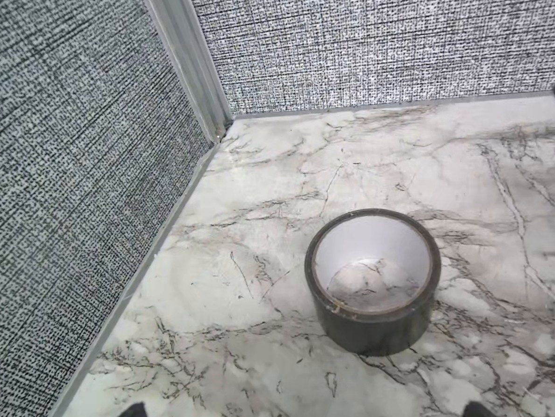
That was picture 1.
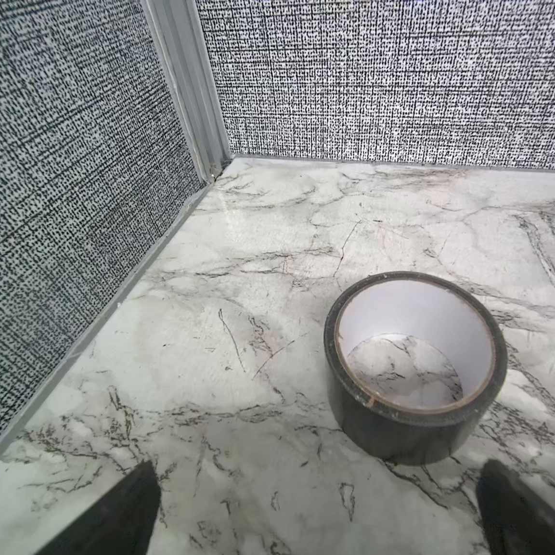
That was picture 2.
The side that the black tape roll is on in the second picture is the right.
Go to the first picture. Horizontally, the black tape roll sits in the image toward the right.
